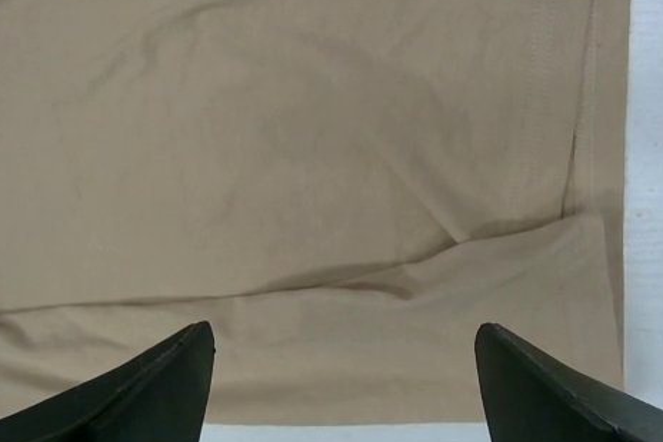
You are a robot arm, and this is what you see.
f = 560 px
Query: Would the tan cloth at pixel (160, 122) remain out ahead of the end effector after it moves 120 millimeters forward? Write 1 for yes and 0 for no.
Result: 1
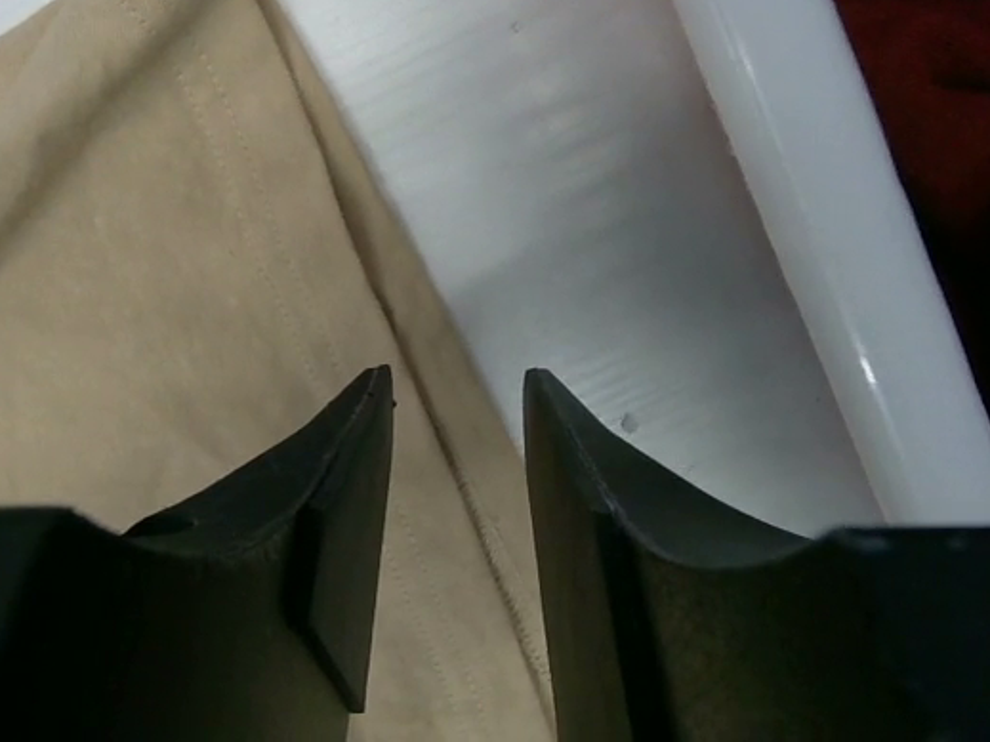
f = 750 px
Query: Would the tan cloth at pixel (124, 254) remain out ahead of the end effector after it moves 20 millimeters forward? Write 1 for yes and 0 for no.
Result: 1
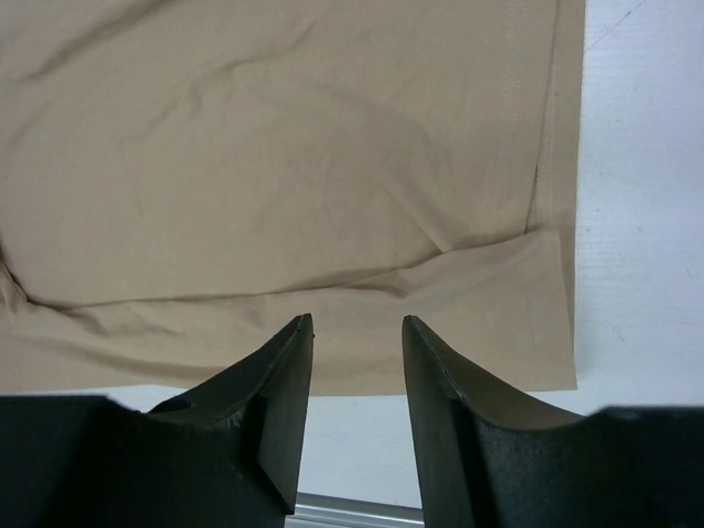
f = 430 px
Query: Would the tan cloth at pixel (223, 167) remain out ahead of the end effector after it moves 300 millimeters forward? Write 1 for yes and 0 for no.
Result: 0
